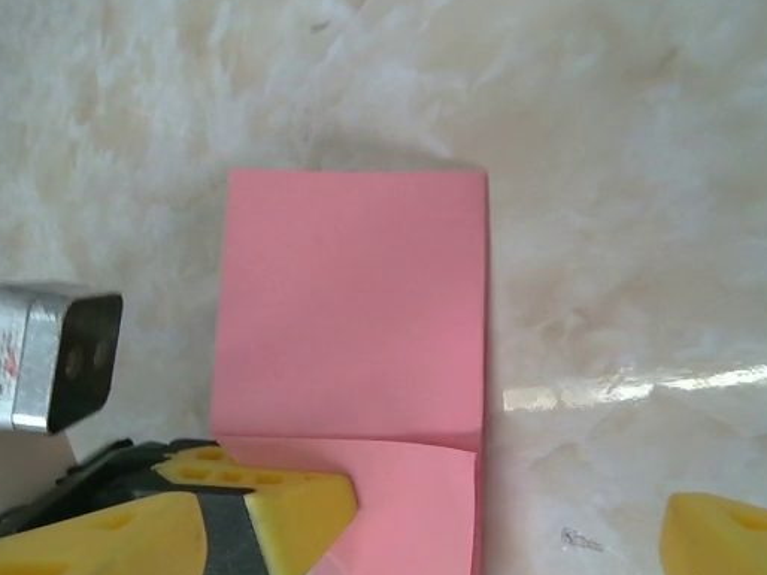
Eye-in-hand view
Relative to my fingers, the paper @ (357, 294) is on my left.
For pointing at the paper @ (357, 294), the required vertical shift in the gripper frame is down.
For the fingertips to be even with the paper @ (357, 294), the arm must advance 12.7 cm.
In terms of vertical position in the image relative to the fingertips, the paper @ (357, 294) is further up.
